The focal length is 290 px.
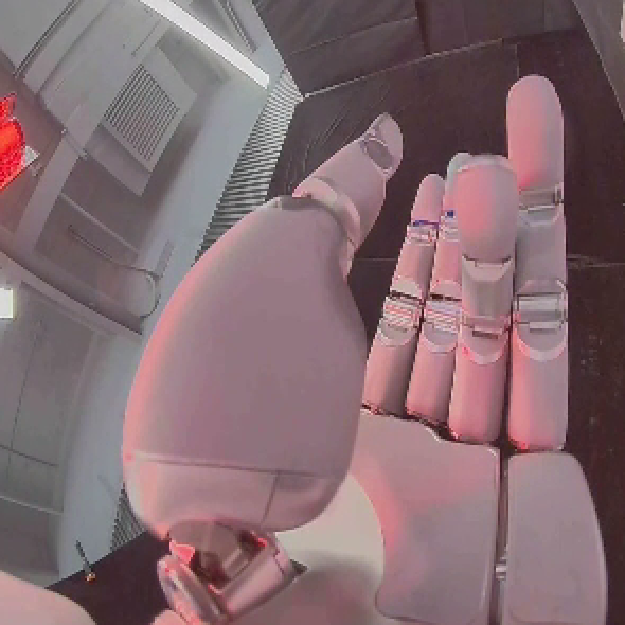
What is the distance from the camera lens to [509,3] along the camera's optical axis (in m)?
0.707

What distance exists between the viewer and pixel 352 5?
0.940m

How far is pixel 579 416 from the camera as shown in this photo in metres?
0.522

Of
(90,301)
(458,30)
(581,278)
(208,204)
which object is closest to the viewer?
(581,278)

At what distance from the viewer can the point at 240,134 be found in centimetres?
184.6

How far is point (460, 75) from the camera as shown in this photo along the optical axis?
0.896m

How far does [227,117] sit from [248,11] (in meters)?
0.825

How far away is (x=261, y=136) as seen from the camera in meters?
1.531

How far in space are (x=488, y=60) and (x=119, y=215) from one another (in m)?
1.960

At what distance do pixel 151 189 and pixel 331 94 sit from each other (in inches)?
45.03

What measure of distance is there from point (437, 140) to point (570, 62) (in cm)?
67.6

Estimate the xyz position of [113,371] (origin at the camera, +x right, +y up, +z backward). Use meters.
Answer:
(-1.085, -0.294, -1.401)

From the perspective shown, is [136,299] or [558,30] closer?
[558,30]

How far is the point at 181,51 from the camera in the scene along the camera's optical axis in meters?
1.523

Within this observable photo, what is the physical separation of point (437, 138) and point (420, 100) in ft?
0.680

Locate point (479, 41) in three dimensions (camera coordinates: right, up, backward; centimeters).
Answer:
(72.8, 94.0, -88.6)

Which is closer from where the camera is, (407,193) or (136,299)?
(407,193)

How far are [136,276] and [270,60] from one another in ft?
5.068

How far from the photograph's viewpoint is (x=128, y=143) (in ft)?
4.451

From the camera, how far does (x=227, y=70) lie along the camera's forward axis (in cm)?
179.4

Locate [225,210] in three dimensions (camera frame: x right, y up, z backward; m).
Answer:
(-0.478, 0.427, -1.492)

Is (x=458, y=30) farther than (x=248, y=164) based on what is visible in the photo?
No

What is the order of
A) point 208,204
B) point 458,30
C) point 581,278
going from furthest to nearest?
point 208,204
point 458,30
point 581,278
